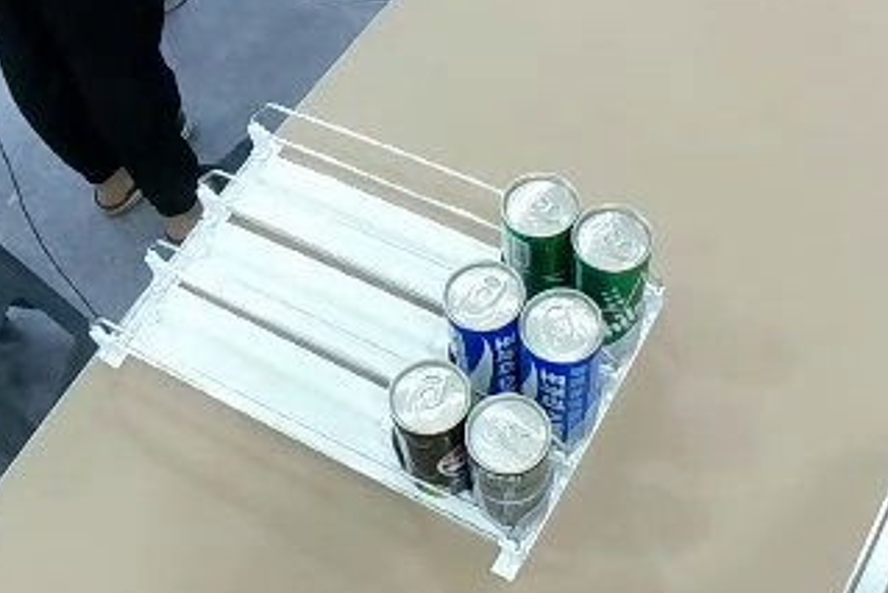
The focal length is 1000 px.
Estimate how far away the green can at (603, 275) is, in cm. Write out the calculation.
Physical size ≈ 4.6 cm
Edges: (574, 275), (647, 275)
Size in the image = 647 − 574 = 73 px
Depth = focal length × physical size ÷ size in the image = 1000 × 4.6 ÷ 73 = 63.0 cm
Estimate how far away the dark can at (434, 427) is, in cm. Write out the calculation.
Physical size ≈ 4.2 cm
Edges: (393, 427), (463, 427)
Size in the image = 463 − 393 = 70 px
Depth = focal length × physical size ÷ size in the image = 1000 × 4.2 ÷ 70 = 60.0 cm
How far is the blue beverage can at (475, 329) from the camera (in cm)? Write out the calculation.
Physical size ≈ 4.3 cm
Edges: (449, 329), (519, 329)
Size in the image = 519 − 449 = 70 px
Depth = focal length × physical size ÷ size in the image = 1000 × 4.3 ÷ 70 = 61.4 cm
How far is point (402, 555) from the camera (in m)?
0.701
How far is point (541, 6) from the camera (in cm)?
89.7
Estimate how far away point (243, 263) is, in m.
0.810
